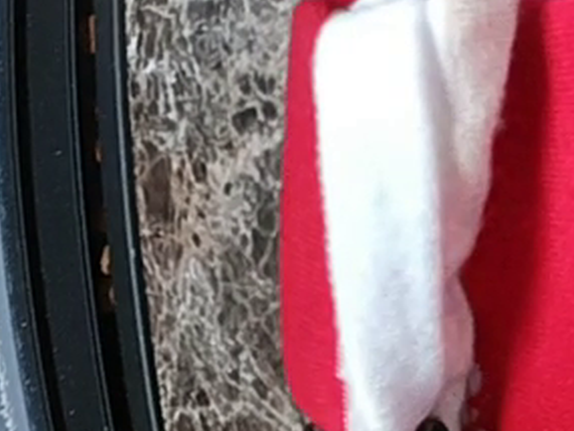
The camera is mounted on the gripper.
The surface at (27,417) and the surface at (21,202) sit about 5.8 centimeters from each other.
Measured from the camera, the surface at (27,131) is 16.0 centimeters away.
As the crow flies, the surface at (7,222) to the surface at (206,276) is 7.6 centimeters.
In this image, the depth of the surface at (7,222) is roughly 16.9 centimeters.
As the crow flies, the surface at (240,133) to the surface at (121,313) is 5.0 centimeters.
